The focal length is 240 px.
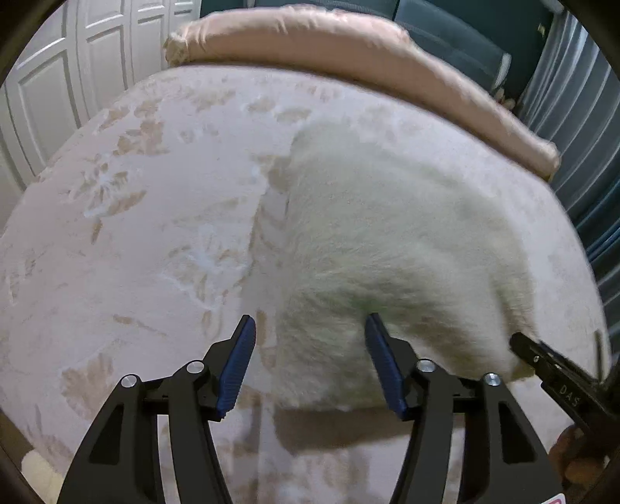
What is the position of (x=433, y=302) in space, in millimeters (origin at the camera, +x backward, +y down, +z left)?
(-132, 25, -75)

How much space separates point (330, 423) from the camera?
0.462ft

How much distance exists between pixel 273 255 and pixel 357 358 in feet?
0.38

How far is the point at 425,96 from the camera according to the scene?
557 millimetres

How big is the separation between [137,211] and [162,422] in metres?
0.19

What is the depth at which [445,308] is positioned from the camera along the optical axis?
0.13 m

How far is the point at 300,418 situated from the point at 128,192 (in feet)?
0.90

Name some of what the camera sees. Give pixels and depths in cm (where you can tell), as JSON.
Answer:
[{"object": "pale floral bed cover", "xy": [136, 233], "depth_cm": 17.9}, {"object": "pink rolled blanket", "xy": [349, 50]}, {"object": "cream knitted garment", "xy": [388, 240], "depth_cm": 14.6}]

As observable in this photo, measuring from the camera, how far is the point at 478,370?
0.13 meters

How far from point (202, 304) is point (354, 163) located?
0.540ft

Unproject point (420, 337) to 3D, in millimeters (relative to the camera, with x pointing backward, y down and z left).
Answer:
(-129, 47, -66)

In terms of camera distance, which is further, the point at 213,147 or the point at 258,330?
the point at 213,147

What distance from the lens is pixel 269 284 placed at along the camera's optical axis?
18.6cm

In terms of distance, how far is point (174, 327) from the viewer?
151 mm

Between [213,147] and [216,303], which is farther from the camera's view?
[213,147]

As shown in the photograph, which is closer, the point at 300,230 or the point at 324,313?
the point at 324,313

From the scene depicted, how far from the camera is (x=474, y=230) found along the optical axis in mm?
188

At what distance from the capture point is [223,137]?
0.904ft
